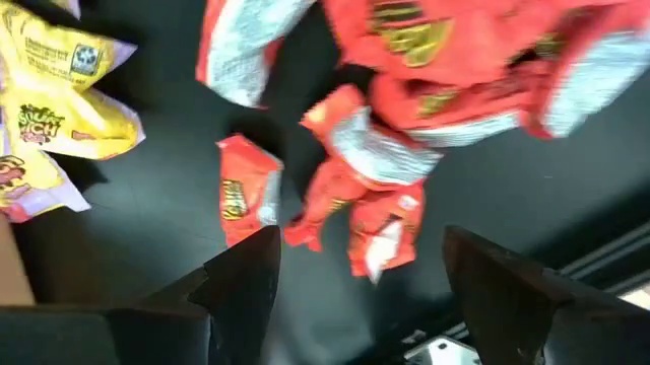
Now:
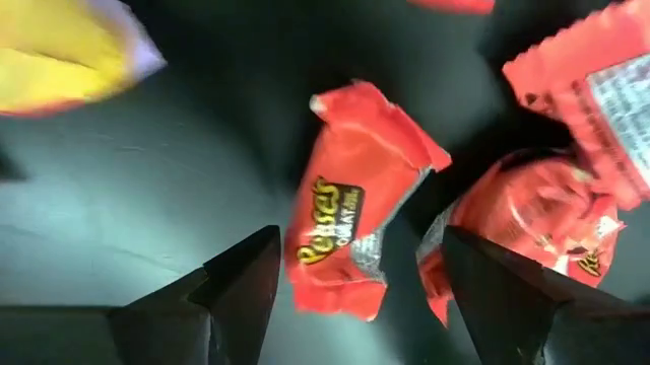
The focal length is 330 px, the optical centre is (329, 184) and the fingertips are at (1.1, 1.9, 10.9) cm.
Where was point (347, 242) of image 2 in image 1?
[247, 209]
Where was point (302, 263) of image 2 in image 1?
[224, 219]
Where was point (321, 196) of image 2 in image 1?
[224, 185]
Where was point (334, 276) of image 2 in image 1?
[246, 227]
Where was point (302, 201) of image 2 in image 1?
[220, 188]
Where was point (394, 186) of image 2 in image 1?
[256, 180]
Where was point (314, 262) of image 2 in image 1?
[232, 219]
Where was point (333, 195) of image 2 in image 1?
[230, 185]
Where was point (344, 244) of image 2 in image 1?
[245, 210]
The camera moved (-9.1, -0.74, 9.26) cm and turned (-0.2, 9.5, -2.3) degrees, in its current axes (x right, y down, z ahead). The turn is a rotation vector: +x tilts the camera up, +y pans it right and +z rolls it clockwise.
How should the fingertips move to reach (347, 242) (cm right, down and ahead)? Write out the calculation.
Match in image 1: (247, 209)
Lens distortion: small
Corrected for the turn = (247, 209) rotated by (0.2, -9.5, 2.3) degrees = (185, 205)
Shift in x = 185 - 347 = -162 px
Pixels from centre = 185 - 329 = -144 px
Depth = (focal length * move right - pixels from centre * move ahead) / shift = (330 * (-9.1) - (-144) * 9.26) / (-162) = (-3003 - (-1333.44)) / (-162) = -1669.56 / (-162) = 10.3 cm
Right of the camera = (x - centre x) * depth / focal length = (347 - 329) * 10.3 / 330 = 0.6 cm
Down from the camera = (y - centre y) * depth / focal length = (242 - 184) * 10.3 / 330 = 1.8 cm
From the fingertips = (right, down, depth) - fingertips = (0.6, 1.8, 10.3) - (1.1, 1.9, 10.9) = (-0.5, -0.1, -0.6) cm
Would the fingertips close on that exact spot? yes
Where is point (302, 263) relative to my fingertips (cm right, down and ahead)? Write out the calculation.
Match in image 1: (224, 219)
Lens distortion: small
Corrected for the turn = (224, 219) rotated by (0.2, -9.5, 2.3) degrees = (158, 215)
Shift in x = 158 - 302 = -144 px
Pixels from centre = 158 - 329 = -171 px
Depth = (focal length * move right - pixels from centre * move ahead) / shift = (330 * (-9.1) - (-171) * 9.26) / (-144) = (-3003 - (-1583.46)) / (-144) = -1419.54 / (-144) = 9.9 cm
Right of the camera = (x - centre x) * depth / focal length = (302 - 329) * 9.9 / 330 = -0.8 cm
Down from the camera = (y - centre y) * depth / focal length = (263 - 184) * 9.9 / 330 = 2.4 cm
From the fingertips = (right, down, depth) - fingertips = (-0.8, 2.4, 9.9) - (1.1, 1.9, 10.9) = (-1.9, 0.5, -1.0) cm
Would the fingertips close on that exact spot? yes
